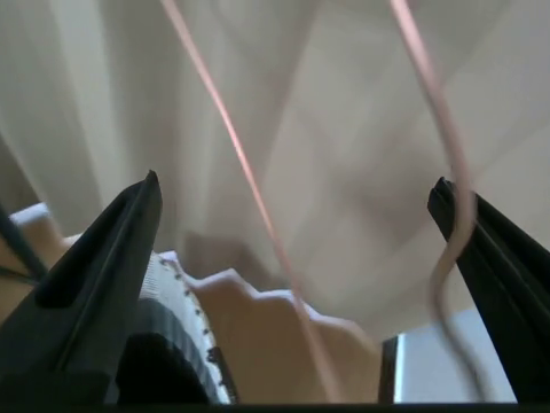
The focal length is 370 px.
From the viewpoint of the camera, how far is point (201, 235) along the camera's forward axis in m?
0.837

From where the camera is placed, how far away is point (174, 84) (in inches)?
18.80

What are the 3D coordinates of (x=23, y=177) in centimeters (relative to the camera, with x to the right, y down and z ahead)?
(-59.9, -7.0, 87.6)

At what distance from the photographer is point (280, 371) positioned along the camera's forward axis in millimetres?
1019

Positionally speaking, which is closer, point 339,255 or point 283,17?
point 283,17

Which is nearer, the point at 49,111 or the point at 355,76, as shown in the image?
the point at 355,76

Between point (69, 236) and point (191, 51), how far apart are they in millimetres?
769

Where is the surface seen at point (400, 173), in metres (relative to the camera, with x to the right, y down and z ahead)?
(0.178, -0.046, 0.530)

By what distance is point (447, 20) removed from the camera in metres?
0.337

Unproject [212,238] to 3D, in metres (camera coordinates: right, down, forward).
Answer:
(-0.139, 0.070, 0.834)

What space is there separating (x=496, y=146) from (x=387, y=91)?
15.5 centimetres

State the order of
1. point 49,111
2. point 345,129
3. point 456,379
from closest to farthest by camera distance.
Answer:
point 345,129, point 49,111, point 456,379

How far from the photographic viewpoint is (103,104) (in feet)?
1.772

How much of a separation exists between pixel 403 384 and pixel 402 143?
2.469 ft

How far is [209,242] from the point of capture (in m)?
0.858

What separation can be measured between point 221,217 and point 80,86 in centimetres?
33.1

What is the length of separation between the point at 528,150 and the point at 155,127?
19.54 inches

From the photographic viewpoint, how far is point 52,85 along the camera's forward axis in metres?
0.589

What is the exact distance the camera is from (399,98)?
16.56 inches

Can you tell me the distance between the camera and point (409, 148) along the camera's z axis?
0.484m

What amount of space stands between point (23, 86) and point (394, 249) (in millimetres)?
695

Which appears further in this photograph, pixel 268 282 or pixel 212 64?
pixel 268 282

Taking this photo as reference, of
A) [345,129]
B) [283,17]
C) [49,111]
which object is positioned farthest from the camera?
[49,111]
